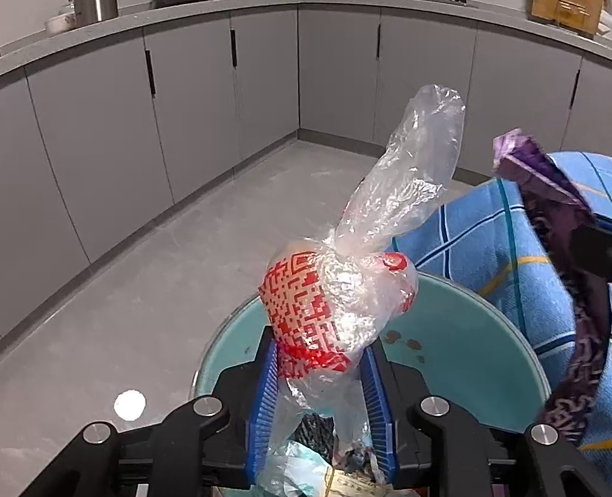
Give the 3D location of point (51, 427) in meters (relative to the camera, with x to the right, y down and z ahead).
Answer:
(-0.656, 0.457, 0.695)

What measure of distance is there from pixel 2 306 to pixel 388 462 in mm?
1156

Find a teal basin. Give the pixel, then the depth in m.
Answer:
(472,333), 0.253 m

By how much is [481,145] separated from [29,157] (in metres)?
1.62

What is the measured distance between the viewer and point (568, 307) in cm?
21.3

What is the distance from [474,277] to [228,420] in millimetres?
291

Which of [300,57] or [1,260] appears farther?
[300,57]

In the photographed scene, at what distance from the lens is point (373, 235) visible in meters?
0.13

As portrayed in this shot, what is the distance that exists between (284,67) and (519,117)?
1.05 m

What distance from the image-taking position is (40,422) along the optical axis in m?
0.70

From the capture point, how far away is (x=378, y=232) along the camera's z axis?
0.433ft

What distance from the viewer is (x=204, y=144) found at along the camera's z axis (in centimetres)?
134.1

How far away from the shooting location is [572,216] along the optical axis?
0.12 metres

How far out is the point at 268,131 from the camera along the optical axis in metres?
1.65

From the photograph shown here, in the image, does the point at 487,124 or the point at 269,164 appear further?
the point at 269,164

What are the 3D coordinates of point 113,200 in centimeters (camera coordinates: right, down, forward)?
(-61.9, -15.3, 106.5)

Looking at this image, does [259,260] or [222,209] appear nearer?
[259,260]

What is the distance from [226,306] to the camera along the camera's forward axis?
1.04 metres
